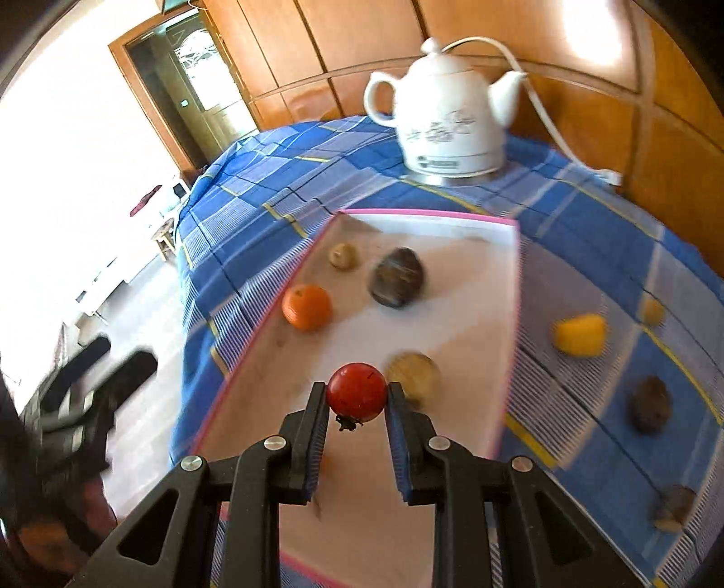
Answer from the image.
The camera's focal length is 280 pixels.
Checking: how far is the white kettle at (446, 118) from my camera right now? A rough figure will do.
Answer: 24cm
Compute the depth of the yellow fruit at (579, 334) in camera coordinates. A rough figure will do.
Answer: 15cm
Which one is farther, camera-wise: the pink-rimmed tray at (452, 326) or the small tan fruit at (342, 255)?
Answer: the small tan fruit
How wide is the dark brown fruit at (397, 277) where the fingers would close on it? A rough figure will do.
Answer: 5cm
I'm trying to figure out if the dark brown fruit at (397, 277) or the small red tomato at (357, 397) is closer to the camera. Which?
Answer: the small red tomato
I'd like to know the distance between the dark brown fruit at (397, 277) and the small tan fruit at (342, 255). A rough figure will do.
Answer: 7cm
